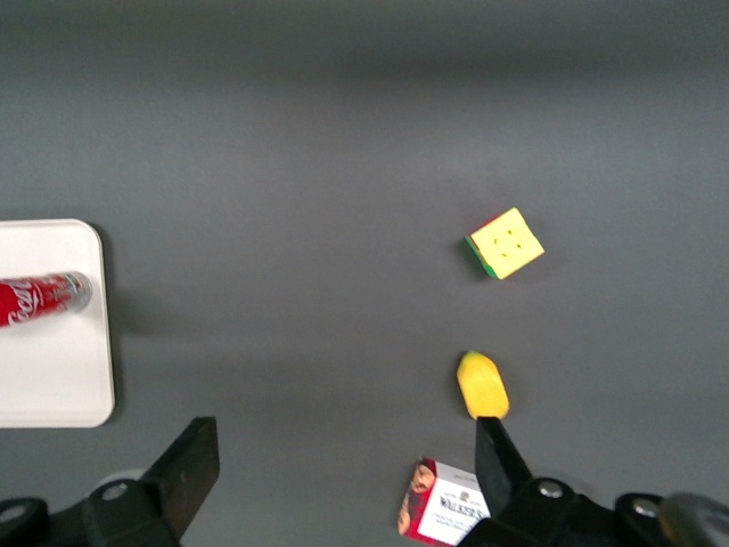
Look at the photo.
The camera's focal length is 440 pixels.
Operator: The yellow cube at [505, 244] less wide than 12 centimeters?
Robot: Yes.
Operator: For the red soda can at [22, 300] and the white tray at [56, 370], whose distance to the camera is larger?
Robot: The white tray.
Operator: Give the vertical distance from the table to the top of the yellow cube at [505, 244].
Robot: 5.6 centimeters.
